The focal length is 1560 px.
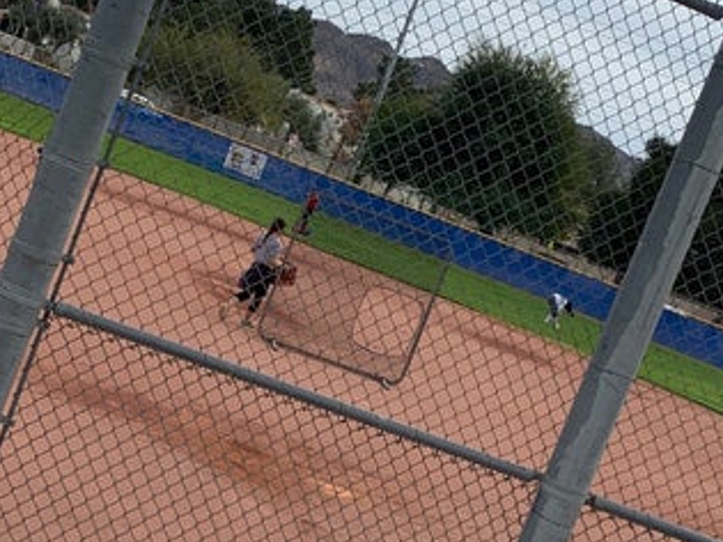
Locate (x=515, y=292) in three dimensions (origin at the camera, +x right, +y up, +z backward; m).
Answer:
(2.85, -0.40, -28.91)

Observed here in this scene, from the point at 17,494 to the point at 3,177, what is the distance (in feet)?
46.4

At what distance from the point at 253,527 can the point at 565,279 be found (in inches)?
654

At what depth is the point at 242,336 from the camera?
1686cm

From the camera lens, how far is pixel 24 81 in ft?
84.3

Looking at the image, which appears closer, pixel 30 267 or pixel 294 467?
pixel 30 267

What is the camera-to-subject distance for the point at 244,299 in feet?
57.9

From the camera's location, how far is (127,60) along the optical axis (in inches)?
169

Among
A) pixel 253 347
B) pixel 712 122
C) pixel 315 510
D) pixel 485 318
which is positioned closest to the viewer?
pixel 712 122

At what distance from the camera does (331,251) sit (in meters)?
23.2

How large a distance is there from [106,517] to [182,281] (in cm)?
1082

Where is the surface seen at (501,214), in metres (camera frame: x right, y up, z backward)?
(1.08, 0.44, -12.07)

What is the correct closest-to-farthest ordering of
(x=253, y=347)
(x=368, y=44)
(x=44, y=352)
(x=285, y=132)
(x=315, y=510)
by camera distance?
(x=368, y=44), (x=285, y=132), (x=315, y=510), (x=44, y=352), (x=253, y=347)

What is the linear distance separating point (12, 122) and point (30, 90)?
2172 mm

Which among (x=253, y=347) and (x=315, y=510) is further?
(x=253, y=347)

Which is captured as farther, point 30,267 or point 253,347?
point 253,347

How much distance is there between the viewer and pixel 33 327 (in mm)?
4377

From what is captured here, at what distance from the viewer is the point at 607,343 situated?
14.0 ft

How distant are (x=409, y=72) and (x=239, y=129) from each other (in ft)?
9.08

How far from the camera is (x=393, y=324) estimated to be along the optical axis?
2158 centimetres

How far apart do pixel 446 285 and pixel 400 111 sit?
20507 millimetres

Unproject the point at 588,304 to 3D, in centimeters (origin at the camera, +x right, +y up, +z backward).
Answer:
(375, -55, -2574)

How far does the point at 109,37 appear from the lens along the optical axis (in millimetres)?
4272
